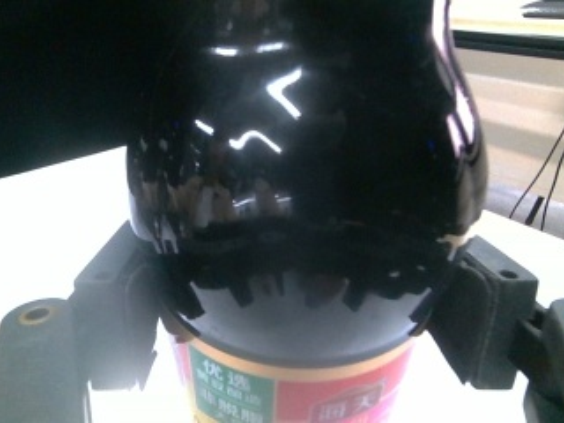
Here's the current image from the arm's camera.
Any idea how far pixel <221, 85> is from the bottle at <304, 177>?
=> 0.7 in
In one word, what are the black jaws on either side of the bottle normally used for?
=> Gripping
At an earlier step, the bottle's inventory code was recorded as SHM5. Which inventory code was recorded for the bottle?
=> The code was SHM5.
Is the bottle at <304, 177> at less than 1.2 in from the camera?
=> No
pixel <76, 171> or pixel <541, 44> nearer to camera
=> Pixel <76, 171>
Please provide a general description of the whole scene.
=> A dark, shiny bottle with a red and green label bearing Chinese characters fills the centre of the view, with a black jaw on either side of it. A bright white surface lies behind it, and a large black area occupies the upper left. Thin dark cables are visible at the right.
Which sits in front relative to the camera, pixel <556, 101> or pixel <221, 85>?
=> Pixel <221, 85>
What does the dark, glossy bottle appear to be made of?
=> It appears to be made of glass or a smooth, shiny plastic.
